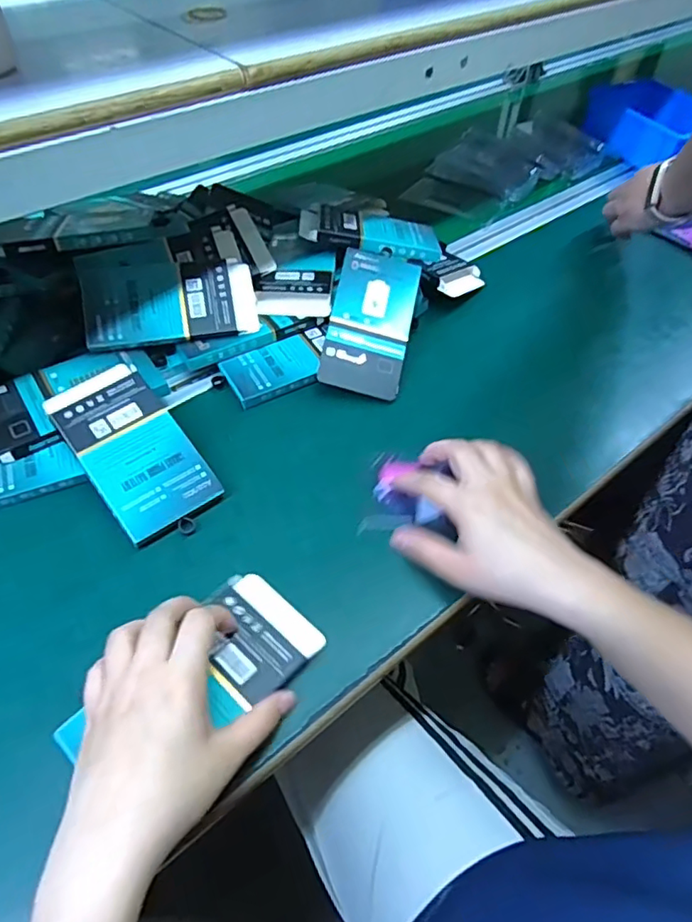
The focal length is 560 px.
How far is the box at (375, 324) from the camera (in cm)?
54.4
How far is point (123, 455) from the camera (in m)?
0.446
